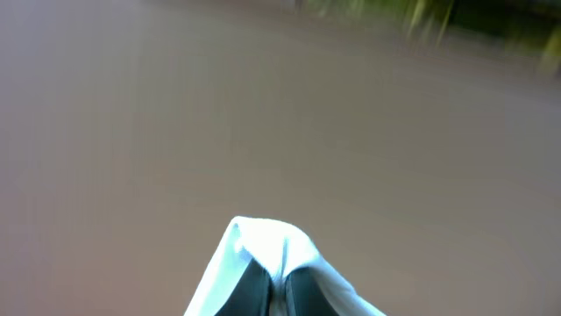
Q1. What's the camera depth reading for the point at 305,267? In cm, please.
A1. 7.7 cm

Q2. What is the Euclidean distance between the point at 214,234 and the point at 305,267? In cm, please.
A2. 35.1 cm

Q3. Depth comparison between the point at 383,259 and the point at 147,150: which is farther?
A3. the point at 383,259

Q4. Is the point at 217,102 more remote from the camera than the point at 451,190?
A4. nope

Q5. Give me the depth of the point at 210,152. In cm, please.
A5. 35.9 cm

